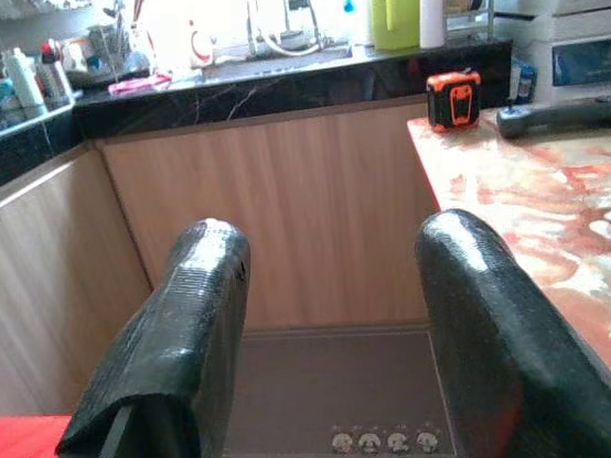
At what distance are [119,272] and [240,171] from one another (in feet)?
1.497

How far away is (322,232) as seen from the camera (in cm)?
124.9

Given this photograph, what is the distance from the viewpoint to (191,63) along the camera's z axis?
5.007ft

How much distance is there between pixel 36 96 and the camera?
51.17 inches

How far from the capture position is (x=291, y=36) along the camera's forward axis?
149.1 centimetres

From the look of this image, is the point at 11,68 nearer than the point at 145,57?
Yes

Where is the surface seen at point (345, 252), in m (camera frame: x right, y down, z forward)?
(0.115, 0.067, 1.271)

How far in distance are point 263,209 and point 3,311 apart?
0.642 m

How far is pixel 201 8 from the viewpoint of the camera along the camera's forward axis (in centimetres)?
147.4

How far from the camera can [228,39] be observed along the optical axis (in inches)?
59.61

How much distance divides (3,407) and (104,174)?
62.7cm

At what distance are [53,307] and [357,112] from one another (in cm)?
84.9

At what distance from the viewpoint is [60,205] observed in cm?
105.5

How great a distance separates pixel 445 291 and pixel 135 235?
1352 mm

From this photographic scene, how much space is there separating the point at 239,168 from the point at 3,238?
0.560 meters

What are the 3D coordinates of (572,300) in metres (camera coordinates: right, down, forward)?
(0.214, 0.057, 0.352)

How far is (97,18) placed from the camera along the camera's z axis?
145.0cm

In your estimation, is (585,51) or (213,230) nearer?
(213,230)

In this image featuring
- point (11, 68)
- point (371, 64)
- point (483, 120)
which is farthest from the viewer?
point (11, 68)

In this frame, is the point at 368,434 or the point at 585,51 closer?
the point at 585,51

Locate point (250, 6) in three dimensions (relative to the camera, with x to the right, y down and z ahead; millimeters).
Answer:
(-182, -744, 1457)

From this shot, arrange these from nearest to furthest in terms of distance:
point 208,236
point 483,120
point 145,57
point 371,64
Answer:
point 208,236 → point 483,120 → point 371,64 → point 145,57

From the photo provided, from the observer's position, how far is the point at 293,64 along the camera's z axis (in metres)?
1.202
